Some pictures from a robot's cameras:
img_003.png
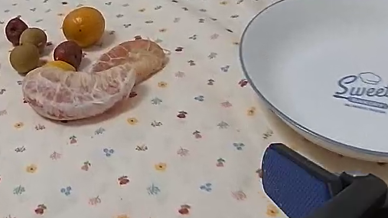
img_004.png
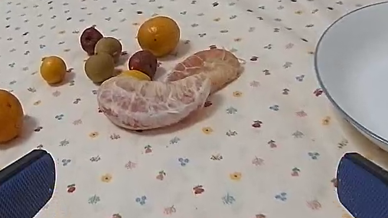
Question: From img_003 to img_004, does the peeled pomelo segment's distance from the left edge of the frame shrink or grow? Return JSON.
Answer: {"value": "grow"}

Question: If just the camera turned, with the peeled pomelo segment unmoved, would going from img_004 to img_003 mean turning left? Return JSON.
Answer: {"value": "no"}

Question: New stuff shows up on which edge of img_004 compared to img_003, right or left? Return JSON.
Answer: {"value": "left"}

